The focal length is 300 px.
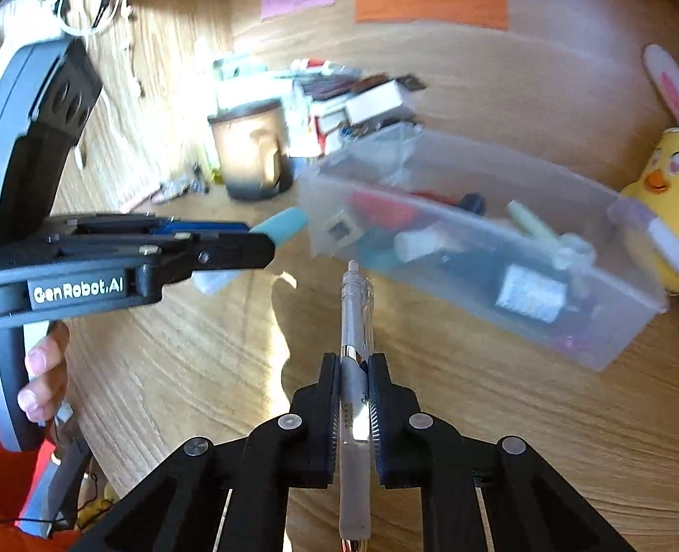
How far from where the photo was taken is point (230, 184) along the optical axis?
0.336 meters

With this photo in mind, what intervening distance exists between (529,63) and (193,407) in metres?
0.470

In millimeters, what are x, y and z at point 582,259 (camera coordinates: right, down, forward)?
(199, -17, 189)

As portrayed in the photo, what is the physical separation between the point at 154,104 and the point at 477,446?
55.3cm

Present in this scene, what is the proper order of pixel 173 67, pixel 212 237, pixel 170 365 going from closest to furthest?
pixel 212 237
pixel 170 365
pixel 173 67

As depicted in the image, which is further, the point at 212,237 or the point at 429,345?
the point at 429,345

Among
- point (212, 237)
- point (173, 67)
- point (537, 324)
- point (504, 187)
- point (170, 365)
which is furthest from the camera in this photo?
point (173, 67)

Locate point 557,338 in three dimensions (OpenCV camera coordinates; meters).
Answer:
(0.142, 0.039, 0.156)

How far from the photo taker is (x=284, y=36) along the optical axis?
1.247 feet

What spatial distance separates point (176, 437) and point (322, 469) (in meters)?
0.132

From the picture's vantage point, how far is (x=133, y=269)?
0.081 m

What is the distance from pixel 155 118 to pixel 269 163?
11.23 inches

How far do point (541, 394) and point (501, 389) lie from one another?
2.8 centimetres

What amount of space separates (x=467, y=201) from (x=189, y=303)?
260mm

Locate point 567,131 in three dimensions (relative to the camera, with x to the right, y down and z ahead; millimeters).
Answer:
(279, -185, 264)

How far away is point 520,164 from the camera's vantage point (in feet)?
0.777

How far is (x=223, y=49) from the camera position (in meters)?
0.414

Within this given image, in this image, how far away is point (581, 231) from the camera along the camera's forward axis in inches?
9.03

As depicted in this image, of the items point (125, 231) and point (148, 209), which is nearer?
point (125, 231)

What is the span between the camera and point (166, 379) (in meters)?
0.175

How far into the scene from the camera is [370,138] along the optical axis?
0.257 meters

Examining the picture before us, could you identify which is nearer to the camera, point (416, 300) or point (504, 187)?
point (416, 300)

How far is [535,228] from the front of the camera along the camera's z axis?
7.70 inches
